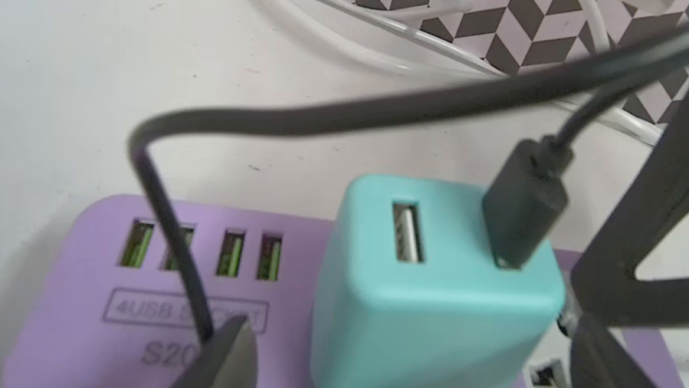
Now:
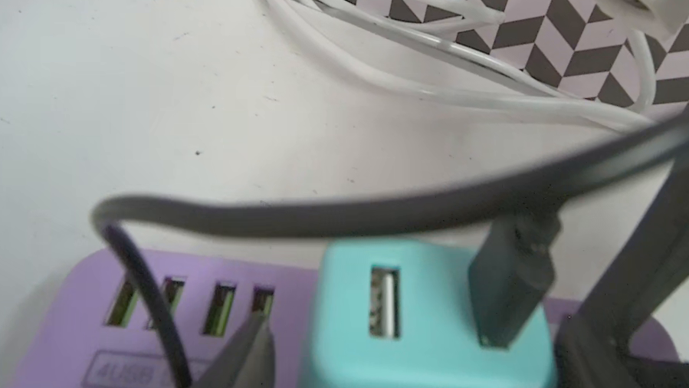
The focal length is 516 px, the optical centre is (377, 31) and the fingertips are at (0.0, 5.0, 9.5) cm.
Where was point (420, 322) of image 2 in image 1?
[440, 248]
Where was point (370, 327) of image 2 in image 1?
[396, 253]
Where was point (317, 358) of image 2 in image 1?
[352, 280]
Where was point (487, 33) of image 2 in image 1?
[450, 21]
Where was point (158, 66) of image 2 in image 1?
[134, 34]
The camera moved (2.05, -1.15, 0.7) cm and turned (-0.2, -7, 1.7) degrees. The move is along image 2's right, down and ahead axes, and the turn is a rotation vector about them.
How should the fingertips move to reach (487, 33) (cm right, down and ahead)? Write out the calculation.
Match in image 1: (450, 21)
Lens distortion: small
Without the rotation = (450, 21) rotated by (0.2, 7, -1.7) degrees = (515, 16)
Parallax in x = 515 - 487 = 28 px
Pixels from centre = 515 - 377 = 138 px
Depth = (focal length · move right - pixels from centre · move ahead) / parallax = (516 · 2.05 - 138 · 0.7) / 28 = (1057.8 - 96.6) / 28 = 961.2 / 28 = 34.3 cm
Right of the camera = (x - centre x) · depth / focal length = (487 - 377) · 34.3 / 516 = 7.3 cm
Down from the camera = (y - centre y) · depth / focal length = (33 - 31) · 34.3 / 516 = 0.1 cm
From the fingertips = (right, down, depth) - fingertips = (7.3, 0.1, 34.3) - (0.0, 5.0, 9.5) = (7.3, -4.9, 24.8) cm
Between the fingers? no
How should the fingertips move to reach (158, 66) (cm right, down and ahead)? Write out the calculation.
Match in image 1: (134, 34)
Lens distortion: small
Without the rotation = (134, 34) rotated by (0.2, 7, -1.7) degrees = (207, 38)
Parallax in x = 207 - 158 = 49 px
Pixels from centre = 207 - 377 = -170 px
Depth = (focal length · move right - pixels from centre · move ahead) / parallax = (516 · 2.05 - (-170) · 0.7) / 49 = (1057.8 - (-119)) / 49 = 1176.8 / 49 = 24.0 cm
Right of the camera = (x - centre x) · depth / focal length = (158 - 377) · 24.0 / 516 = -10.2 cm
Down from the camera = (y - centre y) · depth / focal length = (66 - 31) · 24.0 / 516 = 1.6 cm
From the fingertips = (right, down, depth) - fingertips = (-10.2, 1.6, 24.0) - (0.0, 5.0, 9.5) = (-10.2, -3.4, 14.5) cm
Between the fingers? no
